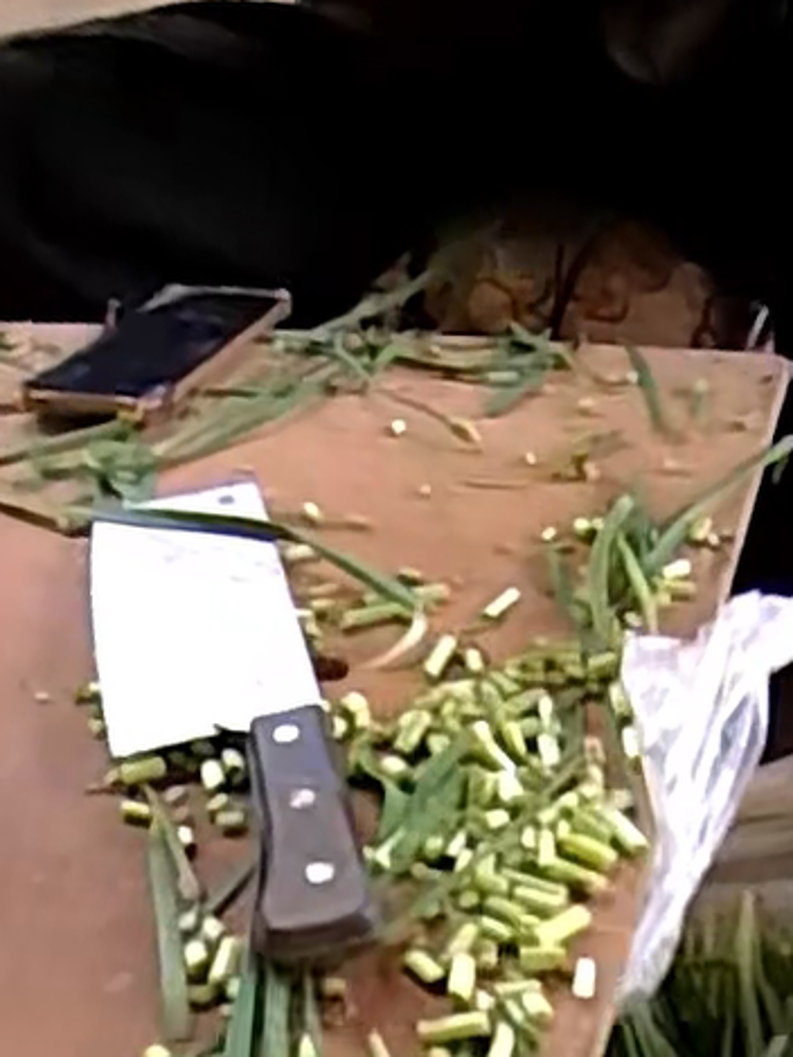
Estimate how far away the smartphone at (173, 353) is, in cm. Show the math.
Opposite edges: (24, 400), (289, 296)
Real size across the line of sight: about 15.0 cm
Apparent size = sqrt((289 - 24)^2 + (400 - 296)^2) = 285 px
Focal length: about 1470 px
Distance = focal length * real size / apparent size = 1470 * 15.0 / 285 = 77.4 cm
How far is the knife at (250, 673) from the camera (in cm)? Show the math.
Opposite edges: (163, 497), (299, 964)
Real size across the line of sight: about 16.4 cm
Apparent size = sqrt((299 - 163)^2 + (964 - 497)^2) = 486 px
Distance = focal length * real size / apparent size = 1470 * 16.4 / 486 = 49.6 cm
